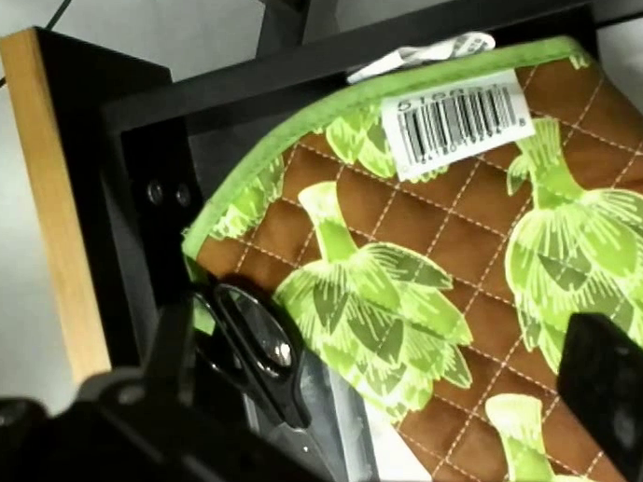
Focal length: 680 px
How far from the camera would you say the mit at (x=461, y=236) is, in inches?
10.4 inches
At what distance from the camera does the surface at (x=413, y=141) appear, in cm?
25.5 centimetres
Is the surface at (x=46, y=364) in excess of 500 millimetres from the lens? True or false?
True
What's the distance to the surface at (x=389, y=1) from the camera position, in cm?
98.3 centimetres
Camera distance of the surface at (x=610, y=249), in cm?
25.1 centimetres
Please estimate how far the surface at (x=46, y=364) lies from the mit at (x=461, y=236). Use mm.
1137 millimetres
